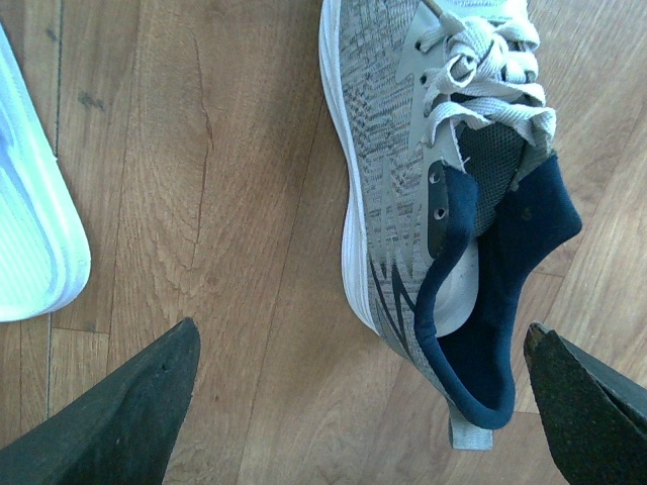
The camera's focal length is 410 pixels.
* **the spot at pixel 511,376 depth value:** 0.19 m
* **depth to the spot at pixel 20,212:** 0.21 m
* **measured distance the spot at pixel 594,82 to the spot at pixel 2,360:** 0.42 m
